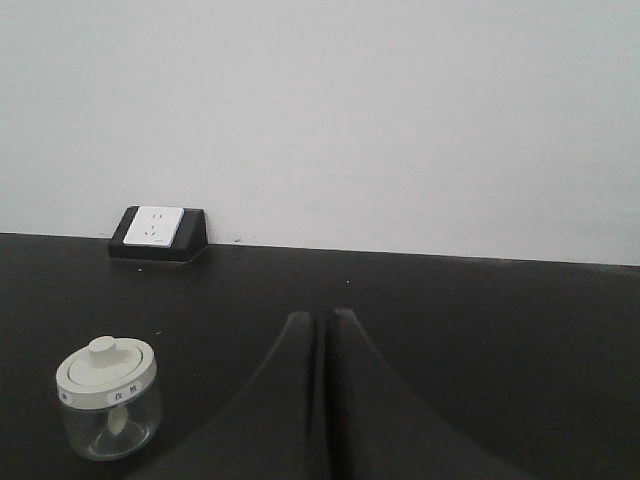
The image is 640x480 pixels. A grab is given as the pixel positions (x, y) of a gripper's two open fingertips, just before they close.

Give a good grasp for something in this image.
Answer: [[50, 392], [161, 362]]

